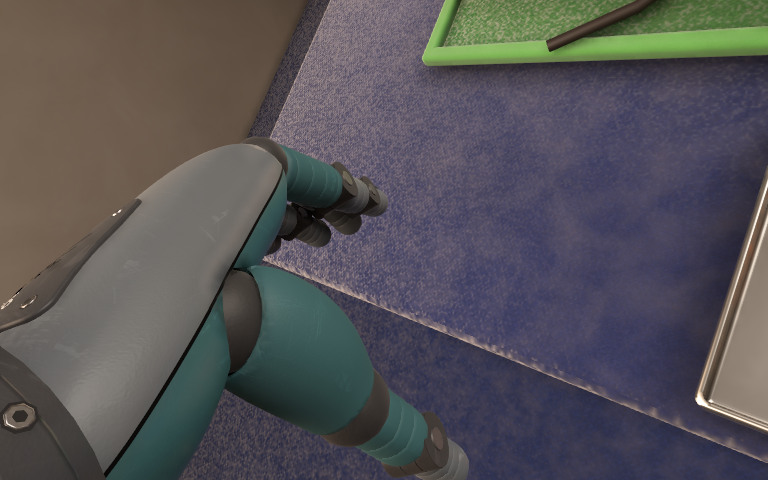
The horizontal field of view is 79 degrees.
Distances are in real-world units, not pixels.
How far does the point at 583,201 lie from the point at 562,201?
0.063 feet

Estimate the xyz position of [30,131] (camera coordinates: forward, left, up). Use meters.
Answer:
(1.579, 1.199, 0.368)

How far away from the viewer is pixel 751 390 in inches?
12.75

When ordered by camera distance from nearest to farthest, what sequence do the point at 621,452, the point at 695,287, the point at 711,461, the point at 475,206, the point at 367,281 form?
the point at 695,287
the point at 475,206
the point at 367,281
the point at 711,461
the point at 621,452

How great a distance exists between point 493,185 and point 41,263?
5.924 ft

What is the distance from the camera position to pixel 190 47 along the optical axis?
1917 mm

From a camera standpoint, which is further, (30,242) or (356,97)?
(30,242)

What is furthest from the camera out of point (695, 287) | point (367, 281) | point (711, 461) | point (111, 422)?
point (711, 461)

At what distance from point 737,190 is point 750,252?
70 mm

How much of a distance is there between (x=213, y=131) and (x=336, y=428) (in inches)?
84.84

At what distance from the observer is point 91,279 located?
0.081 m

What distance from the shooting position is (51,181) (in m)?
1.653

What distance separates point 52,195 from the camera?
5.461 feet

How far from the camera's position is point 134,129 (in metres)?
1.822

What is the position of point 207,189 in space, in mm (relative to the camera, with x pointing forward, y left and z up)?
(107, 40, 12)

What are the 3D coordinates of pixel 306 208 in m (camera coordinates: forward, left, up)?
(0.214, 0.036, 0.014)

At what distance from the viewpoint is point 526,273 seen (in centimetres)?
44.6

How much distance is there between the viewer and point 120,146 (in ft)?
5.897

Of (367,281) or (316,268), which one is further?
(316,268)

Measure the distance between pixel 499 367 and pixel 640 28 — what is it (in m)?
0.902

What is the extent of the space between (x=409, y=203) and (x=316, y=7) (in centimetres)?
201.6

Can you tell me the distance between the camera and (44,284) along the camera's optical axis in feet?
0.272

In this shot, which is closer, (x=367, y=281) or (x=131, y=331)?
(x=131, y=331)
